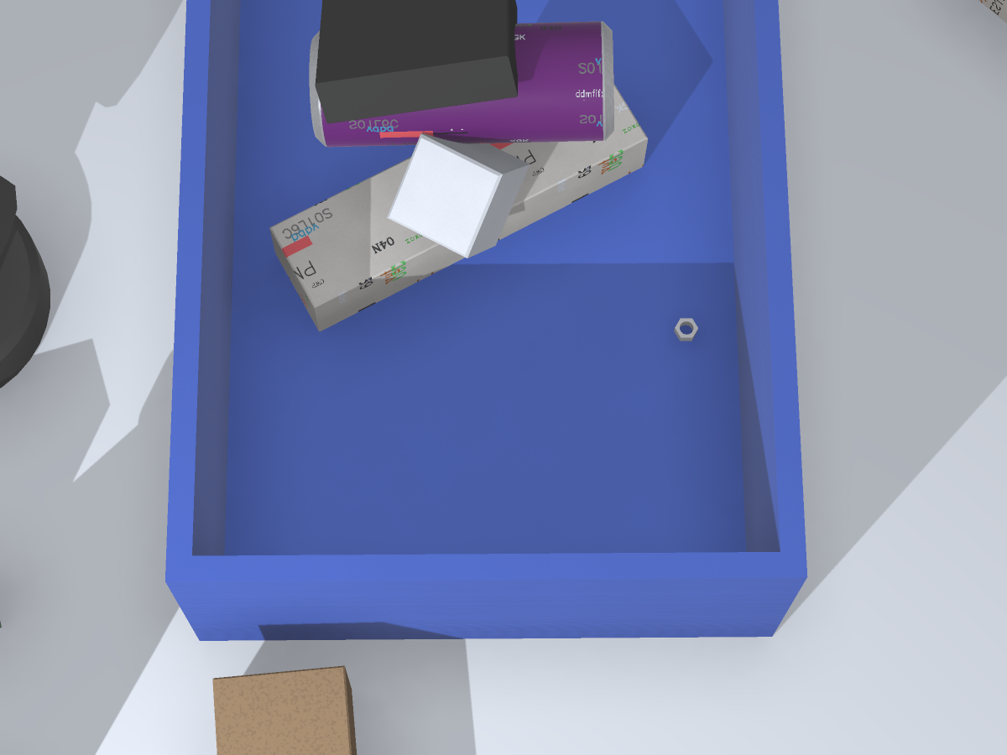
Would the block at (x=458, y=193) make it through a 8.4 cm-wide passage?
yep
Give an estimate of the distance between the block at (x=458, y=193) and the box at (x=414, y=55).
The actual distance between the block at (x=458, y=193) and the box at (x=414, y=55) is close to 6.5 cm.
